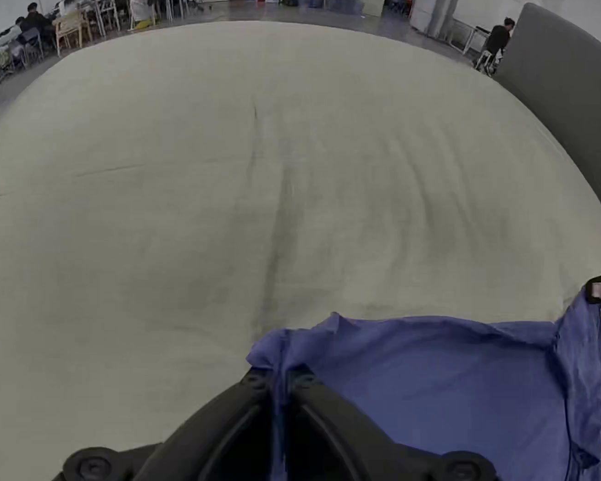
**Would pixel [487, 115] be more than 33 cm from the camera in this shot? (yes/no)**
Yes.

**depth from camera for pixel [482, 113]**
62.5 cm.

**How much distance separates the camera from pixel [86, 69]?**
47.3 cm.

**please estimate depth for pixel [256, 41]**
57.9 cm.

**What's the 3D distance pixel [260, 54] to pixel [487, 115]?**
69.4 cm.

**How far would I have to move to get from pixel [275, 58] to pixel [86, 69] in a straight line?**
55.7 cm.

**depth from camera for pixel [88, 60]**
50.8 cm.

